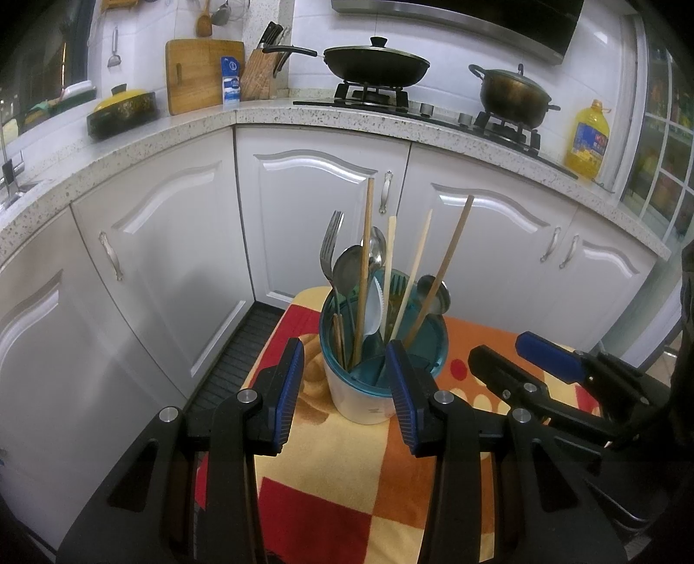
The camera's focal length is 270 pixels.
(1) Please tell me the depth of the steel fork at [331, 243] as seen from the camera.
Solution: 22.1 cm
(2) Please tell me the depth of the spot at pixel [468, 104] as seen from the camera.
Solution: 79.9 cm
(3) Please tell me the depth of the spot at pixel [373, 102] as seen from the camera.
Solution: 66.9 cm
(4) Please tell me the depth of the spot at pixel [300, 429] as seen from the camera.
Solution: 27.1 cm
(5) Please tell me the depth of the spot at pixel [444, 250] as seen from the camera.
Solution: 64.4 cm
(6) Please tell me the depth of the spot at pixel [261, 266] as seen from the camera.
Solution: 88.0 cm
